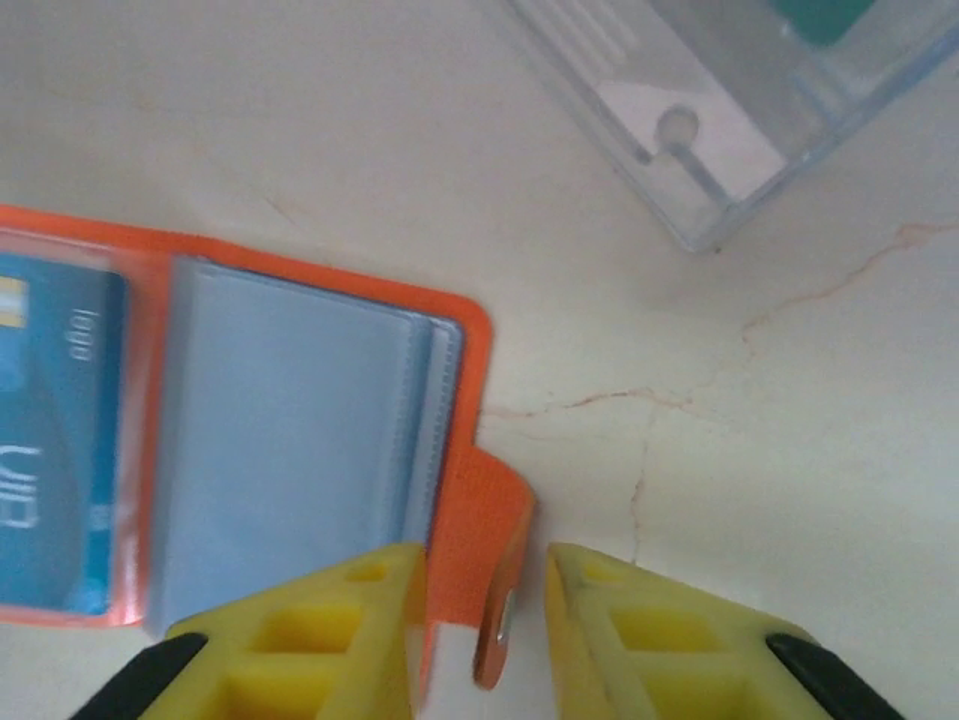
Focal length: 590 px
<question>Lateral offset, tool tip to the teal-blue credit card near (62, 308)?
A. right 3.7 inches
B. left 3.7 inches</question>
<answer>B</answer>
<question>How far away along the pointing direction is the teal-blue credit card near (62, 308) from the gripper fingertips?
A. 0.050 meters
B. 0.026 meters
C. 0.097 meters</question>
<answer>A</answer>
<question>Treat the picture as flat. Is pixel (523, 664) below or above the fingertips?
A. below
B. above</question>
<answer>A</answer>
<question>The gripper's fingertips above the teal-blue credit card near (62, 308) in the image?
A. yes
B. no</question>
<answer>B</answer>
